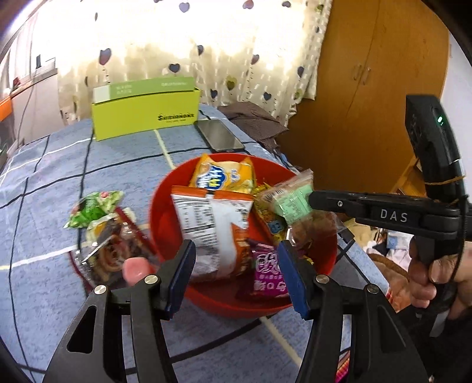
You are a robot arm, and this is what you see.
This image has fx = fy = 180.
If the green packet @ [94, 206] were slid straight up to the top edge of the photo, would it still be in the left half?
yes

Counting objects from the left edge of the photo, would the green packet @ [94, 206] be counted before the yellow packet @ [232, 176]?
yes

